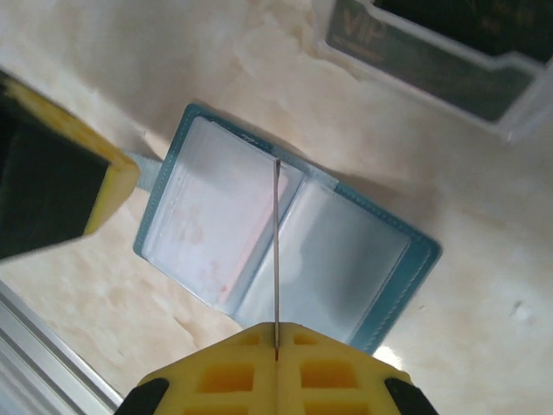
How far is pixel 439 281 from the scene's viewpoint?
0.559 ft

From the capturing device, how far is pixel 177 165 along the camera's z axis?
7.94 inches

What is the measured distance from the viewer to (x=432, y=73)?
0.480 ft

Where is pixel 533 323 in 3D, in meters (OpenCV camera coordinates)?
(0.121, 0.055, 0.159)

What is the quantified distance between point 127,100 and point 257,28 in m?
0.09

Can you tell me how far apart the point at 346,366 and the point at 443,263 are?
12.1cm

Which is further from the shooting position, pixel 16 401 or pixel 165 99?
pixel 16 401

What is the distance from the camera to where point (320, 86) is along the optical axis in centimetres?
17.8

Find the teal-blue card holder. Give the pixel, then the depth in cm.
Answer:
(346,259), 18.2 cm

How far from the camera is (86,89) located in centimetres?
22.6

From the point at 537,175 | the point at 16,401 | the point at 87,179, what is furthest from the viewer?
the point at 16,401

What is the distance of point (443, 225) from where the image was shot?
0.548 ft

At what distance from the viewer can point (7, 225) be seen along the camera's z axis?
0.385ft

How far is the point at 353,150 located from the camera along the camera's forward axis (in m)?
0.18

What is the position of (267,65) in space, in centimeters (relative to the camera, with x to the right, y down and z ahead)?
(-0.5, -7.7, 18.5)

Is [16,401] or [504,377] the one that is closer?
[504,377]

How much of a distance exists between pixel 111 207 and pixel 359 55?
0.13 m

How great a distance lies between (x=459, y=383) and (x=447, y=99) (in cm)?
14.1

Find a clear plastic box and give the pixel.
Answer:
(512, 102)

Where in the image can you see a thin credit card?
(277,251)
